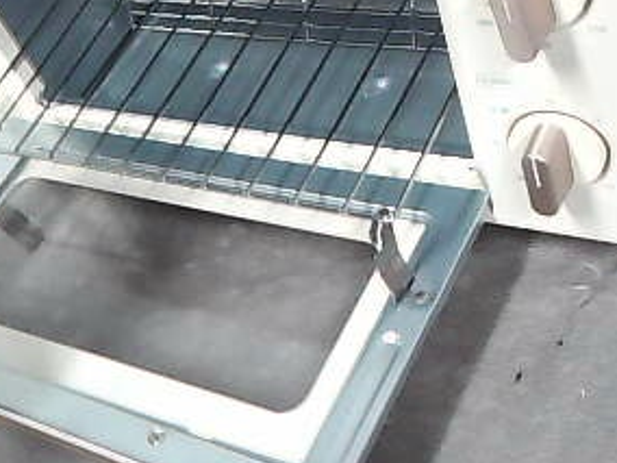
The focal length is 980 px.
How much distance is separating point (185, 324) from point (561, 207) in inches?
7.31

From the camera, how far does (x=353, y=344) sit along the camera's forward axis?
15.43 inches

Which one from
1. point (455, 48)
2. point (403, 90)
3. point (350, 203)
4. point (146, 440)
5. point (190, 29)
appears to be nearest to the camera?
point (455, 48)

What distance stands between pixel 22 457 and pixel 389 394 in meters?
0.189

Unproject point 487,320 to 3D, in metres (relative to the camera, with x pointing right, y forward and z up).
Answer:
(0.077, 0.427, -0.039)

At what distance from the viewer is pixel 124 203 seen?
0.545 m

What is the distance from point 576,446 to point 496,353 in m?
0.053

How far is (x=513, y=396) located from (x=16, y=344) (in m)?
0.228

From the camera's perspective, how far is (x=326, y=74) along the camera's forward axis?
1.755 ft

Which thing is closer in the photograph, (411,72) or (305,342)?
(305,342)

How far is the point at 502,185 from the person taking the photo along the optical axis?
403 millimetres

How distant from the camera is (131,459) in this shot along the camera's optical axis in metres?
0.378

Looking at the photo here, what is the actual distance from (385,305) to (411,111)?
0.425 ft

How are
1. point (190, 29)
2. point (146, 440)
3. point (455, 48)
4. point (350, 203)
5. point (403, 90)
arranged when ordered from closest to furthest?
1. point (455, 48)
2. point (146, 440)
3. point (350, 203)
4. point (403, 90)
5. point (190, 29)

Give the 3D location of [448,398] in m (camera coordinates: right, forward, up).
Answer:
(0.058, 0.407, -0.069)

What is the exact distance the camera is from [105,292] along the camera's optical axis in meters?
0.505

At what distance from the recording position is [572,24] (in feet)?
1.061

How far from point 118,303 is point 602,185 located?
0.801 ft

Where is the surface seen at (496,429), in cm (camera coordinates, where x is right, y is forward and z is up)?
(7.5, 39.2, -7.9)

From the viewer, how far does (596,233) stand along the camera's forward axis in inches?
15.75

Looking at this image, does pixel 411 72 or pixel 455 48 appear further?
pixel 411 72

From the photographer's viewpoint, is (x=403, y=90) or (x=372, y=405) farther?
(x=403, y=90)

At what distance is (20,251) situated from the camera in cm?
54.4
